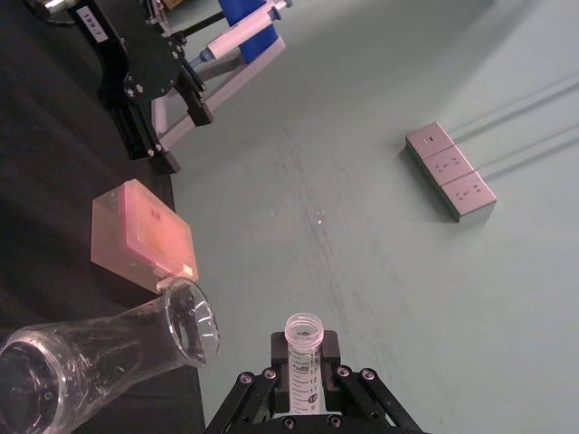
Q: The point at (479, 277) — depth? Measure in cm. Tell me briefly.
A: About 71.7 cm from the camera.
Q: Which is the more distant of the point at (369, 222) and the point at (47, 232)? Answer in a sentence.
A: My answer is the point at (369, 222).
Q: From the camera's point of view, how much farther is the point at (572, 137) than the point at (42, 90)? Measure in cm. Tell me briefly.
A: Looks like 41.3 cm.
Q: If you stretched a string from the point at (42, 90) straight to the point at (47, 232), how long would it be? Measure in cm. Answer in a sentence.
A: It's about 17.0 cm.
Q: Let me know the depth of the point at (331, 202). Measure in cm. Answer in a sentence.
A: The depth is 89.3 cm.
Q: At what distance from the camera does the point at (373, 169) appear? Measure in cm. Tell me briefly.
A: Approximately 89.8 cm.
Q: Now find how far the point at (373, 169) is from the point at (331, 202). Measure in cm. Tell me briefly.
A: About 13.4 cm.
